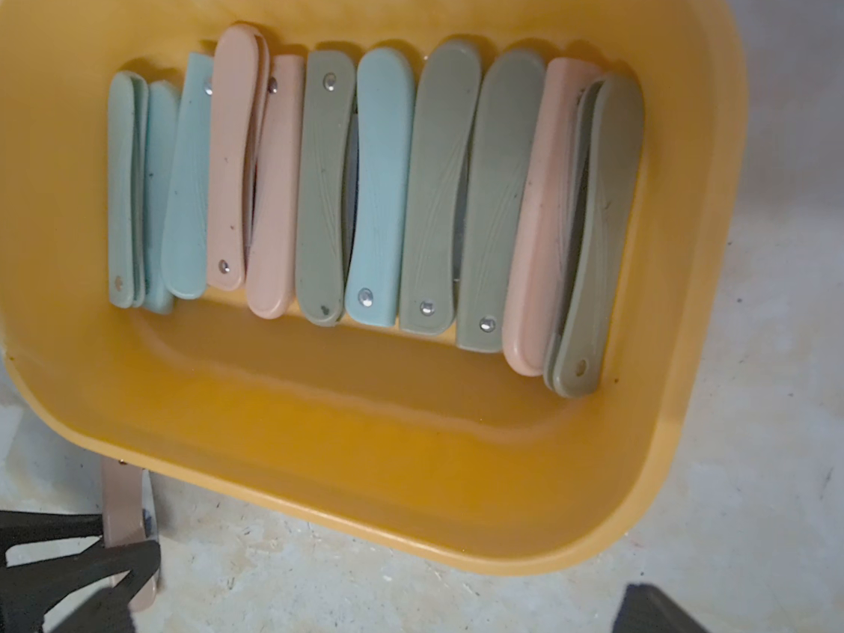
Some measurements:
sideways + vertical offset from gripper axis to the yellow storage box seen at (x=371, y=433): left: 0.5 cm, down: 5.0 cm
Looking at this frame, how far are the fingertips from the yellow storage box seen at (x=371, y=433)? approx. 11.2 cm
